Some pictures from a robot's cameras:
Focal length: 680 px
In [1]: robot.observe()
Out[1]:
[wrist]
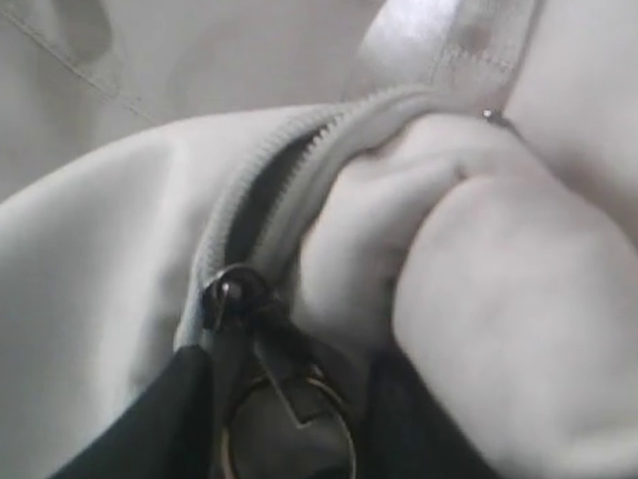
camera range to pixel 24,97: 24.8 cm
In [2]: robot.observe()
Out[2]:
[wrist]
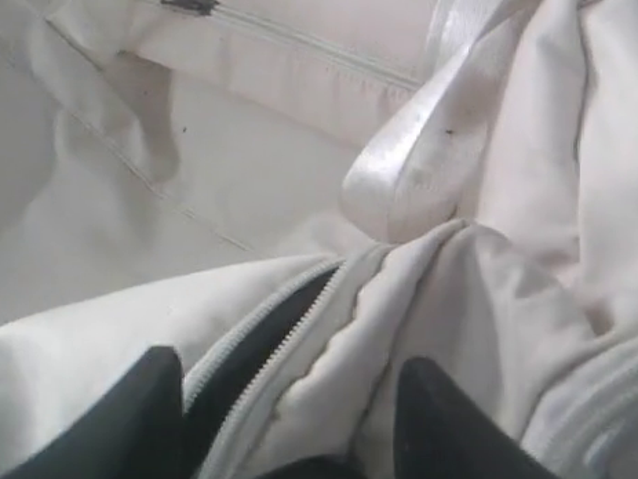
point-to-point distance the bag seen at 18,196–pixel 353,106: 19.5 cm
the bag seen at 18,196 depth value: 37.1 cm
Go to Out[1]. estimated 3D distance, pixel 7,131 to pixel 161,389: 18.7 cm
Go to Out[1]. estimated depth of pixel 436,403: 9.9 cm
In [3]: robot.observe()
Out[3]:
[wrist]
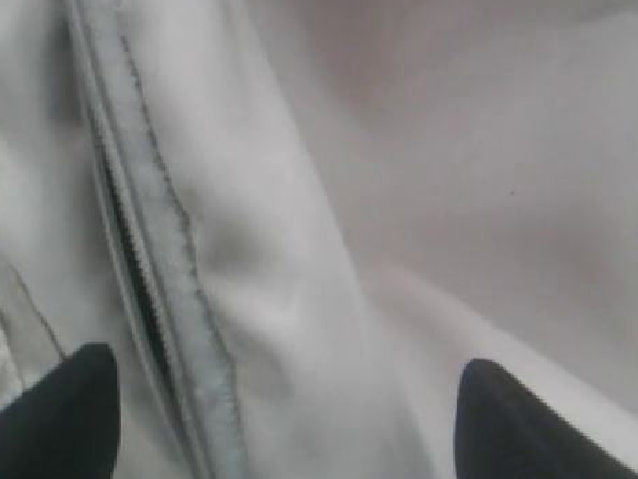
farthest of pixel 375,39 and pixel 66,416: Pixel 375,39
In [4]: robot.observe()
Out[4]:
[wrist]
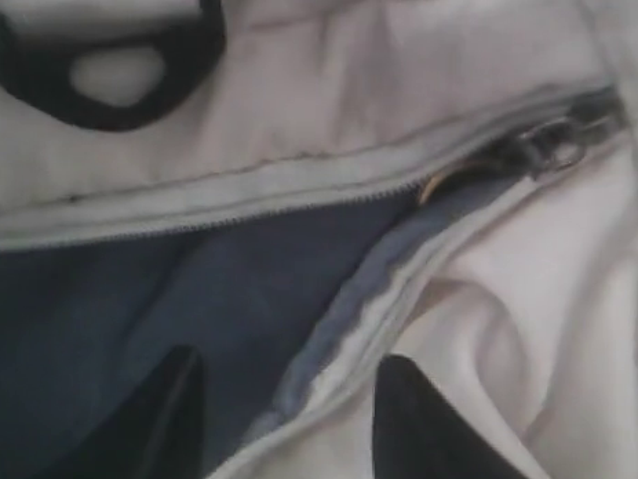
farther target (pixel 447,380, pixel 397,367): Pixel 447,380
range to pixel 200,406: 11.3 cm
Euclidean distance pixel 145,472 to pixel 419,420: 3.7 cm
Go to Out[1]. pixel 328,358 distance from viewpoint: 11.3 cm
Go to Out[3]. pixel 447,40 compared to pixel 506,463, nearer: Pixel 506,463
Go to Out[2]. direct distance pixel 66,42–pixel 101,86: 3.0 cm
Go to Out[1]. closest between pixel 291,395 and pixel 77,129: Pixel 291,395
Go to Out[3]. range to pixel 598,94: 20.3 cm
